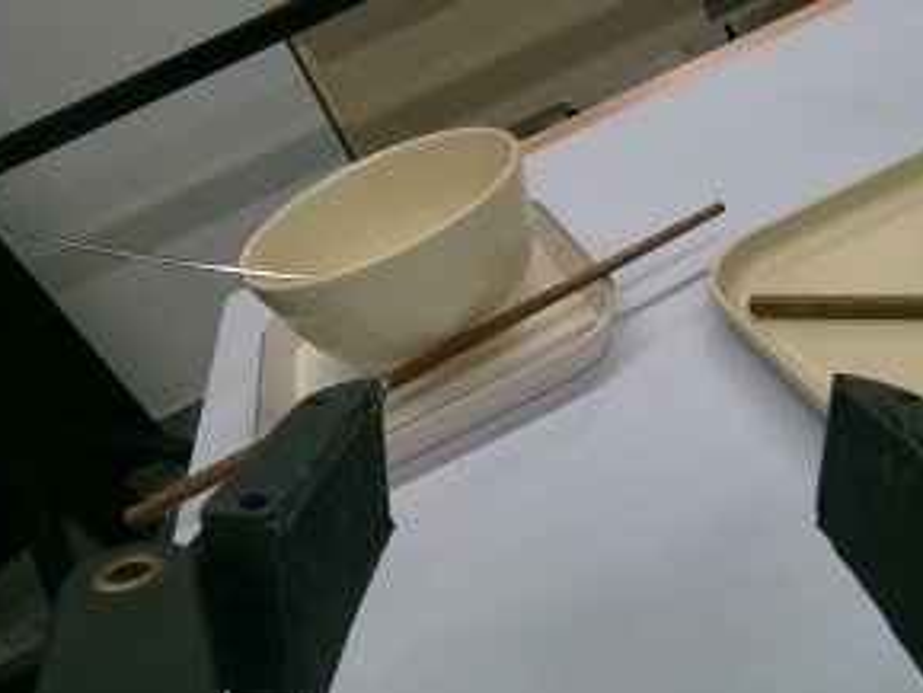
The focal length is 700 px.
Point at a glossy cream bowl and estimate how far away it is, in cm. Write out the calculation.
Position in the image: (404, 289)
Opposite edges: (283, 316), (525, 180)
Span in the image = sqrt((525 - 283)^2 + (316 - 180)^2) = 278 px
Actual span: about 10.2 cm
Depth = focal length * actual span / span in the image = 700 * 10.2 / 278 = 25.7 cm
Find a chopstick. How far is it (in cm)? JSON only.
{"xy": [480, 330], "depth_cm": 25.9}
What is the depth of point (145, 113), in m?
1.240
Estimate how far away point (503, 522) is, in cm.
21.8
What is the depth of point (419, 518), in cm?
23.3
